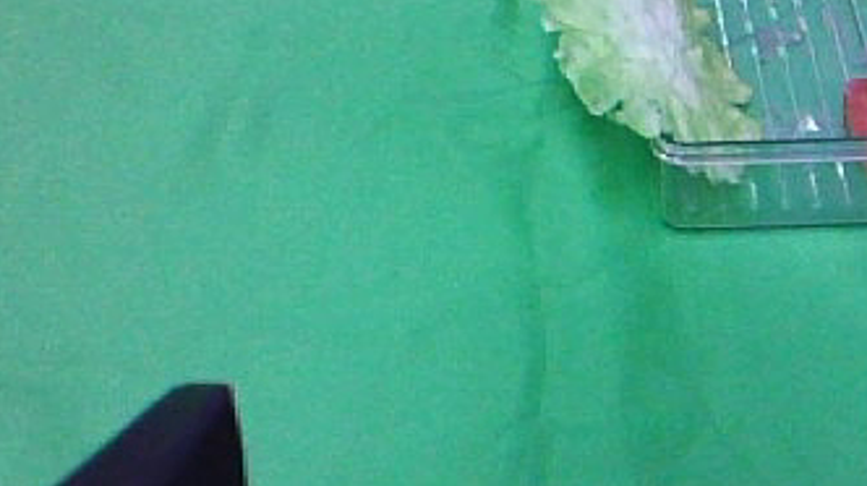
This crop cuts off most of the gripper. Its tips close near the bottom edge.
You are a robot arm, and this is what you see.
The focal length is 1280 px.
Relative to the hand, does the lettuce fall on the left or right?
=> right
